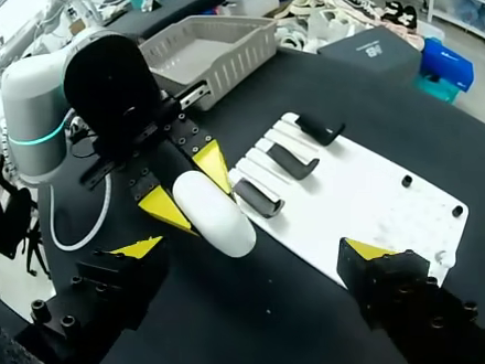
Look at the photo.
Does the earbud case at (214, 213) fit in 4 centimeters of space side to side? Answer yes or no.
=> yes
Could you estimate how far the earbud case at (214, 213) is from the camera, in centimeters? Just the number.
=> 11.0
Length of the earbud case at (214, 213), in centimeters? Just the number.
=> 5.6
